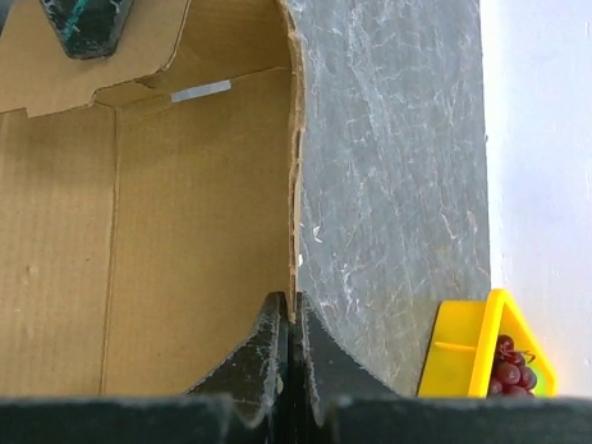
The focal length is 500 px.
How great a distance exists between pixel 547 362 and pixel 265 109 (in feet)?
1.68

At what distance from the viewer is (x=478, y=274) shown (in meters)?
0.56

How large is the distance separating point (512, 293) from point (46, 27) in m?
0.59

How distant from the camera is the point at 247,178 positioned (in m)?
0.18

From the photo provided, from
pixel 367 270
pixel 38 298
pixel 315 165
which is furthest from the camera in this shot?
pixel 367 270

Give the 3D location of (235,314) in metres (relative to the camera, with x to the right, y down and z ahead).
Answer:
(-0.022, 0.034, 0.183)

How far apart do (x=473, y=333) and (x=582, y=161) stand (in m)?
0.26

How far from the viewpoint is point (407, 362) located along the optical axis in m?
0.43

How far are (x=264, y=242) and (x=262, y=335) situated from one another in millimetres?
70

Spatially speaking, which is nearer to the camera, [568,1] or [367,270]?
[367,270]

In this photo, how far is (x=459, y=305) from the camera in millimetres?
463

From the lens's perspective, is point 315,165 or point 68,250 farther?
point 315,165

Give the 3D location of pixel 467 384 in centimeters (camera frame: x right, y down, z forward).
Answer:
(14.3, 13.6, 41.0)

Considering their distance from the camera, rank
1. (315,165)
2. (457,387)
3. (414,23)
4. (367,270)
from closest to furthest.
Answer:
(315,165)
(367,270)
(457,387)
(414,23)

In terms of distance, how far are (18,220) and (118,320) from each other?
0.183ft

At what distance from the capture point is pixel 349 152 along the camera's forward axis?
367 mm

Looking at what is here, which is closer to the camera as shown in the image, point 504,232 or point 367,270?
point 367,270

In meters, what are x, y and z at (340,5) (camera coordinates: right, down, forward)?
(0.032, -0.153, 0.361)

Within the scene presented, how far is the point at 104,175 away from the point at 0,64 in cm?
5.7

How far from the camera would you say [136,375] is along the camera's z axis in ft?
0.66

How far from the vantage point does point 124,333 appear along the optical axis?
207 millimetres

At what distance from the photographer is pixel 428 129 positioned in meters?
0.47

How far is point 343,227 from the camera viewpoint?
0.36 m
